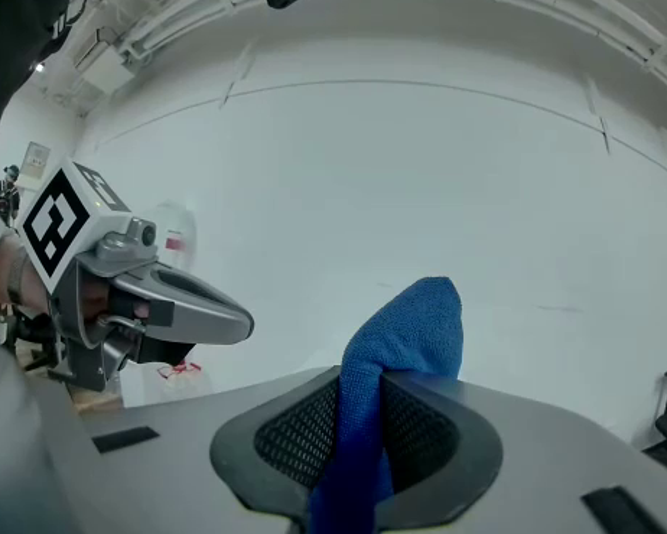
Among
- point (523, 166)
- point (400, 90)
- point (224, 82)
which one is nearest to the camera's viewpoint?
point (523, 166)

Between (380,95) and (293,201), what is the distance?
68.0cm

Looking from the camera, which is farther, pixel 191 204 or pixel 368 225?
pixel 191 204

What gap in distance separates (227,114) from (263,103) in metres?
0.266

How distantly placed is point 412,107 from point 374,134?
0.239 metres

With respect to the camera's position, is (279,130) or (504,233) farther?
(279,130)

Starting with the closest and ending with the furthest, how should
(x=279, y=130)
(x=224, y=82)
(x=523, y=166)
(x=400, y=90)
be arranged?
1. (x=523, y=166)
2. (x=400, y=90)
3. (x=279, y=130)
4. (x=224, y=82)

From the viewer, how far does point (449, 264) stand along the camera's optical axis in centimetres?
78.5

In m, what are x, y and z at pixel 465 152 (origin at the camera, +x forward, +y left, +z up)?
(0.771, -0.563, 0.504)

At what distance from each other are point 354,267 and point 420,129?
2.290ft

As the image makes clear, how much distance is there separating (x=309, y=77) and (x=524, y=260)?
145.1cm

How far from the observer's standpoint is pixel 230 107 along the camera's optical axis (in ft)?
3.783

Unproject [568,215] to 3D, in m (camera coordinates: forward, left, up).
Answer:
(0.620, -1.021, 0.220)

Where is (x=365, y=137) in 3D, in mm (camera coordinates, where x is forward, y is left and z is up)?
(898, -135, 591)

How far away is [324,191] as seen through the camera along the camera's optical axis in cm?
94.1

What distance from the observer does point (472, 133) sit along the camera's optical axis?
760 millimetres

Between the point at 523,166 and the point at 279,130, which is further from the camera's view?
the point at 279,130

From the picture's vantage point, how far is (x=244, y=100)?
1.125 metres

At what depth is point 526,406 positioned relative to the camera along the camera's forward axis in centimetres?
5.7

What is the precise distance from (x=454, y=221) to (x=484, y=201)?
0.165 m

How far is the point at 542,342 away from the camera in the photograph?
647 millimetres

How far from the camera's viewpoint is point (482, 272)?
744 mm

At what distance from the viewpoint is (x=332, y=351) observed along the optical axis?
2.940 ft
